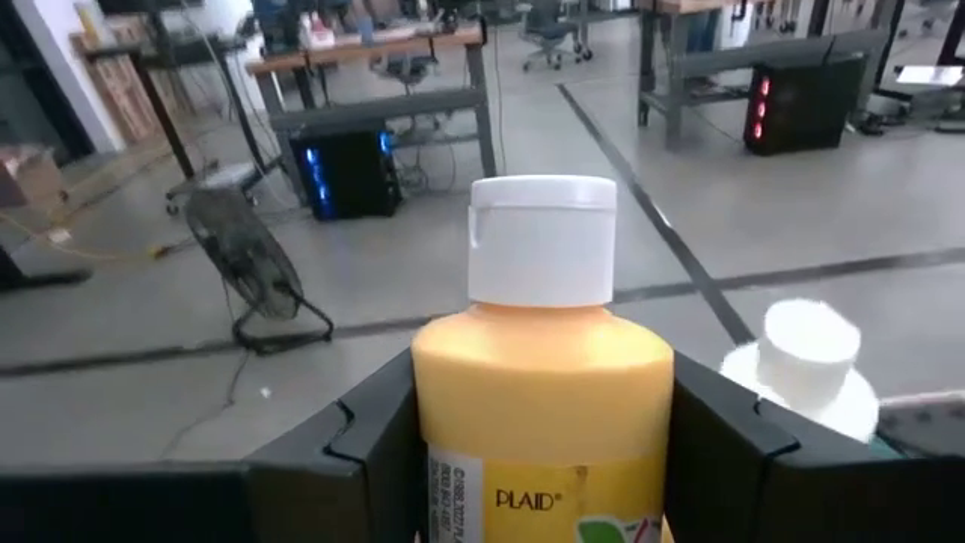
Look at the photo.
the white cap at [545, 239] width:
1.0 inches
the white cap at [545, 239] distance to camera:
3.1 inches
